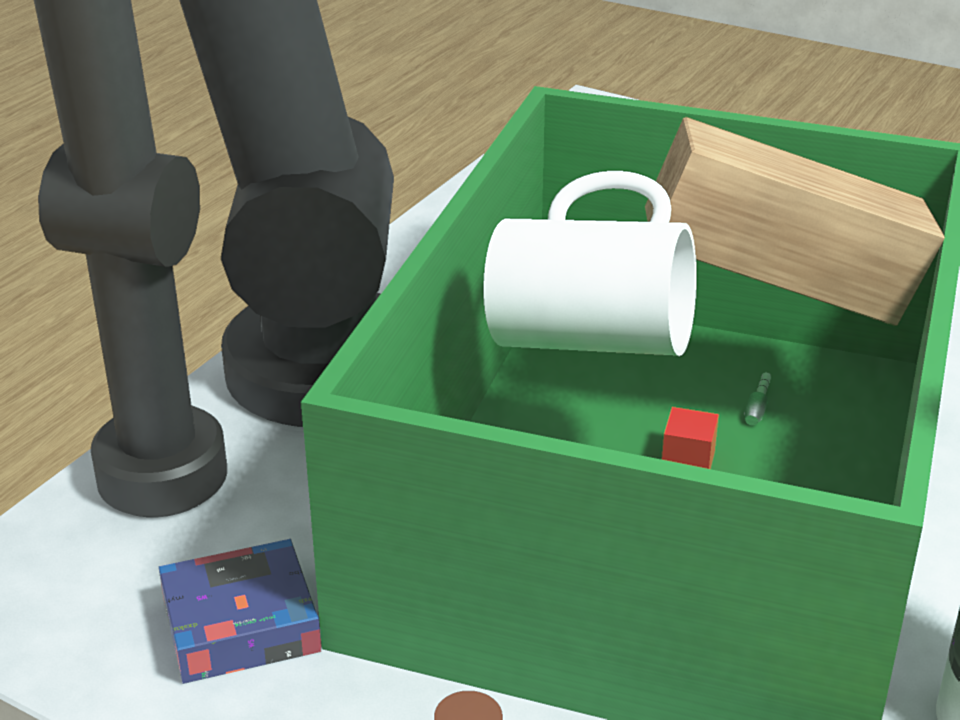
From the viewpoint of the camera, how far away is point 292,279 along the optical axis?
959mm

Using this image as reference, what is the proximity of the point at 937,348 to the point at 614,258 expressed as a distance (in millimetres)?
177

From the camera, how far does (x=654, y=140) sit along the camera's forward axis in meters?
1.043

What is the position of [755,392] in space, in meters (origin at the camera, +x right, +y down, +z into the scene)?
(0.186, 0.022, 1.021)

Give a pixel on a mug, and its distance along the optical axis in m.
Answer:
[593,277], 0.831 m

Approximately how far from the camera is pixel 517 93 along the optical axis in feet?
10.040

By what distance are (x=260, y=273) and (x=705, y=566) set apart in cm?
37.3

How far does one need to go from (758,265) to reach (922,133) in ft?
7.077

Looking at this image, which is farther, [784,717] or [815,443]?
[815,443]

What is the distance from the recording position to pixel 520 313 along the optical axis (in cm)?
85.0

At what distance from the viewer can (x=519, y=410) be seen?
102.5 cm

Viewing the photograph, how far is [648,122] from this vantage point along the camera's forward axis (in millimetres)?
1037

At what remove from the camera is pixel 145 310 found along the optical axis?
0.872 metres

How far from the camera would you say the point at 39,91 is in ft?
10.081

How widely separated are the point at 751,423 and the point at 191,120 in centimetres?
215.1

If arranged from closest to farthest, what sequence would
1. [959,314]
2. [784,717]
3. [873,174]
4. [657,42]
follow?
[784,717] → [873,174] → [959,314] → [657,42]

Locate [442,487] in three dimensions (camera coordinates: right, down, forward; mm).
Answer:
(-19, 63, 749)

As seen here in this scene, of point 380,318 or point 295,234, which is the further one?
point 295,234
